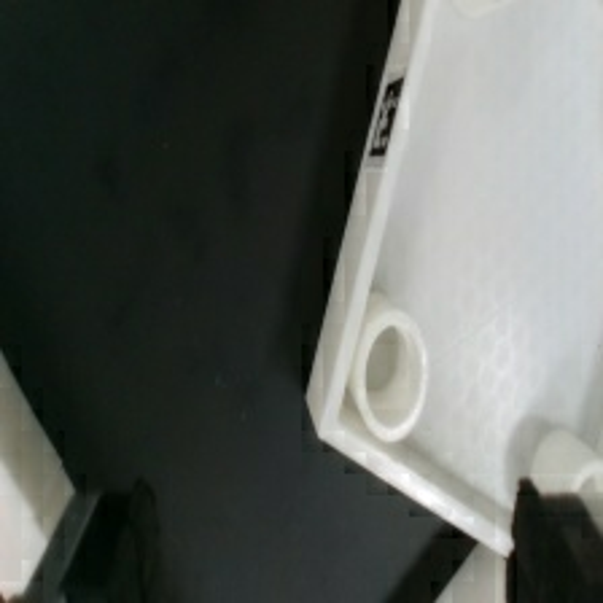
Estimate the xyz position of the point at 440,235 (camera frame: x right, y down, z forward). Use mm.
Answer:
(67, -17, 212)

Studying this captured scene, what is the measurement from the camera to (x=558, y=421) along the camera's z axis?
0.234 m

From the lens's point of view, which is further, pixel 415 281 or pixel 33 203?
pixel 415 281

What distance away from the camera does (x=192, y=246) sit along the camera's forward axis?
190 millimetres

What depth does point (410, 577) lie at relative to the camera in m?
0.226

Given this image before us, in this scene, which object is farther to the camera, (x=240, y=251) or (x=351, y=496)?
(x=351, y=496)

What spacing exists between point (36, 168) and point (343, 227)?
13.2cm

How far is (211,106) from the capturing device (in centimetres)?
18.6

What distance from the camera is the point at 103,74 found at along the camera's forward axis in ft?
0.582

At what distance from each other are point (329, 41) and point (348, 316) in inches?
2.84

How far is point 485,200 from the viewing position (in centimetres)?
21.4

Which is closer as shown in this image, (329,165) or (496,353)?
(329,165)

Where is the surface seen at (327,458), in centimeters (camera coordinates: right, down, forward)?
(1.1, 4.5, 21.1)

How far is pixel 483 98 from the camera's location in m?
0.210

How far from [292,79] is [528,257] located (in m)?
0.133

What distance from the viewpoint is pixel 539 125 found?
21.6 cm

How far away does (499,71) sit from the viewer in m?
0.210

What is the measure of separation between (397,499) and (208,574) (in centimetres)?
9.7

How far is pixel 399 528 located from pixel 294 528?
0.056 metres

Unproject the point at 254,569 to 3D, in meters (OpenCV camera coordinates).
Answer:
(-0.025, 0.075, 0.209)
